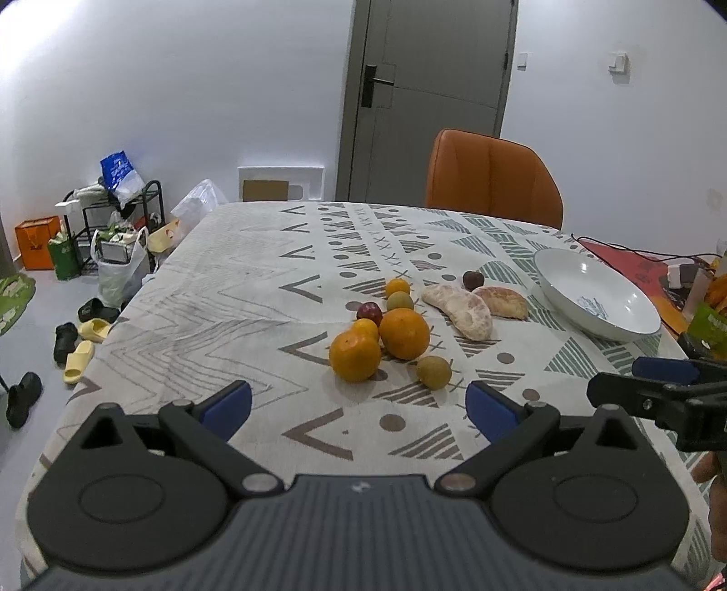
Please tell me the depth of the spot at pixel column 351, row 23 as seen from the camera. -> 1.262m
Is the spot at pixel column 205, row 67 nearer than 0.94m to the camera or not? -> No
